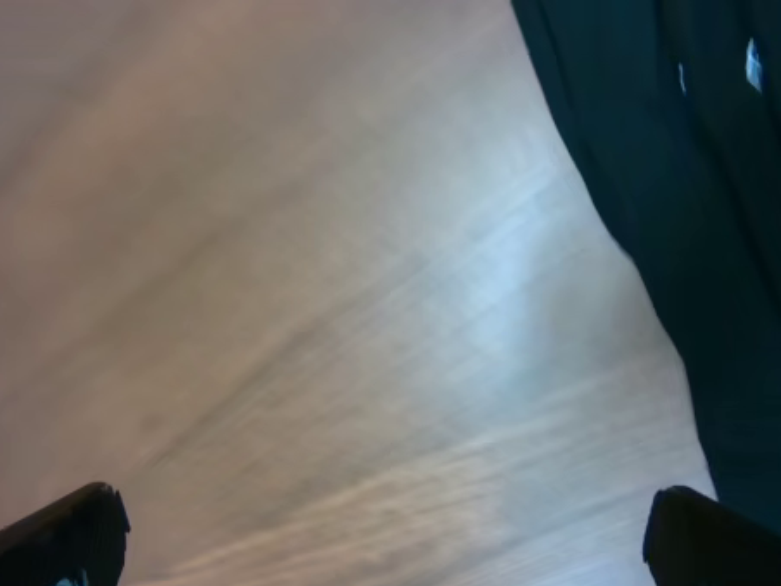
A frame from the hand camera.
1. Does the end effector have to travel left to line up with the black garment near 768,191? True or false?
False
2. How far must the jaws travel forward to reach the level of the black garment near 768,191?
The black garment near 768,191 is 20.2 centimeters ahead.
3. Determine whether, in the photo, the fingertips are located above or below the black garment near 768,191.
The fingertips appear below the black garment near 768,191 in the photo.
